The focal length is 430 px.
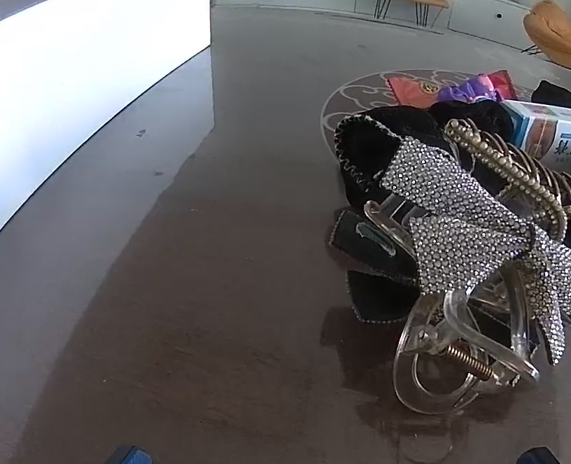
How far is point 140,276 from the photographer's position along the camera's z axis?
0.536 ft

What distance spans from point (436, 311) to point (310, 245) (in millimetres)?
76

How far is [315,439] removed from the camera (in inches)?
4.44

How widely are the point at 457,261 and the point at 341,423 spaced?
5.8 centimetres

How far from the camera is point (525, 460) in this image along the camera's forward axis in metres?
0.085

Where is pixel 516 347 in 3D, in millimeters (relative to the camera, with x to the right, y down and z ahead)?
(65, 30, 106)

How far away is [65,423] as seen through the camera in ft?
0.378

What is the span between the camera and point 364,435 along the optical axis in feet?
0.370

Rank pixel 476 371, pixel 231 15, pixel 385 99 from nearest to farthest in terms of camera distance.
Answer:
1. pixel 476 371
2. pixel 385 99
3. pixel 231 15

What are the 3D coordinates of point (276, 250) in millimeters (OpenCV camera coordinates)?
(-4, 7, 174)

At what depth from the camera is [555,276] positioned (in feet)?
0.353

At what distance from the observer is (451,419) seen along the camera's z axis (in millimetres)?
116

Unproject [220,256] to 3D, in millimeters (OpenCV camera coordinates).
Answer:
(-26, 9, 171)

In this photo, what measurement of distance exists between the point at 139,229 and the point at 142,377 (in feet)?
0.250

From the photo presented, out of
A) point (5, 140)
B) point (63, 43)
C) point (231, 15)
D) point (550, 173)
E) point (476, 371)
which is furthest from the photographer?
point (231, 15)

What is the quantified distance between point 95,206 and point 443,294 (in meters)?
0.168

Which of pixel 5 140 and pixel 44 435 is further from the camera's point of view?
pixel 5 140

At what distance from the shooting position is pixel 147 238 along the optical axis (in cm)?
18.1

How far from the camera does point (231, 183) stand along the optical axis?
0.210 meters

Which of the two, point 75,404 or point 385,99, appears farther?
point 385,99

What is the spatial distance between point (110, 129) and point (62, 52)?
0.069 metres

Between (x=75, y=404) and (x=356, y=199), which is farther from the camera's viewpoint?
(x=356, y=199)

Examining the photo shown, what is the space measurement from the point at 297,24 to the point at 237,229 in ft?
1.287
